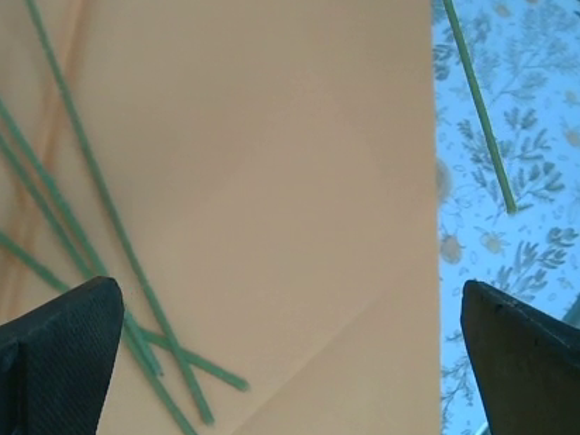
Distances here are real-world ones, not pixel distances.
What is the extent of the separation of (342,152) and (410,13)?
15.0 centimetres

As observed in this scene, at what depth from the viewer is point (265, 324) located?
1.154 feet

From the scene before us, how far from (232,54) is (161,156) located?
0.097 metres

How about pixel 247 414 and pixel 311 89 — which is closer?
pixel 247 414

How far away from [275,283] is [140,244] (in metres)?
0.090

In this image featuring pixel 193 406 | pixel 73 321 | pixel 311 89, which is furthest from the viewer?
pixel 311 89

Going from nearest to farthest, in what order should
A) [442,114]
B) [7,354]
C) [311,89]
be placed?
[7,354] → [311,89] → [442,114]

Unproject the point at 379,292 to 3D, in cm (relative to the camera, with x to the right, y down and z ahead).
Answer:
(6.2, 5.2, 38.1)

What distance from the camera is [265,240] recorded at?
367 mm

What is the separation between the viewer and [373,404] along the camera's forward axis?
35.8cm

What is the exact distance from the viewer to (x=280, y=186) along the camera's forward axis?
38.1cm

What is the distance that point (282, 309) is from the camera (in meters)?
0.358

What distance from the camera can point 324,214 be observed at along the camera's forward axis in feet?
1.265

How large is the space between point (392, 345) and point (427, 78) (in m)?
0.217

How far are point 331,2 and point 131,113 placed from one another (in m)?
0.188

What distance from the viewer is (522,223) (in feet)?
1.429

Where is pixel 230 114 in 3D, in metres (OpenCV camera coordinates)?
(-0.042, -0.072, 0.385)

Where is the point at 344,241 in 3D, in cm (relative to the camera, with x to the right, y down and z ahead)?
(3.8, 1.7, 38.4)

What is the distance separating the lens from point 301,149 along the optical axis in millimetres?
394

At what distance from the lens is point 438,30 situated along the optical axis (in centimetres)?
46.6

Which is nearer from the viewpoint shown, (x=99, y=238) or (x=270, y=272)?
(x=99, y=238)

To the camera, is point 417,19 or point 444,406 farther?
point 417,19

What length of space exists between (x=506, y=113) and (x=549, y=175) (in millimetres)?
63
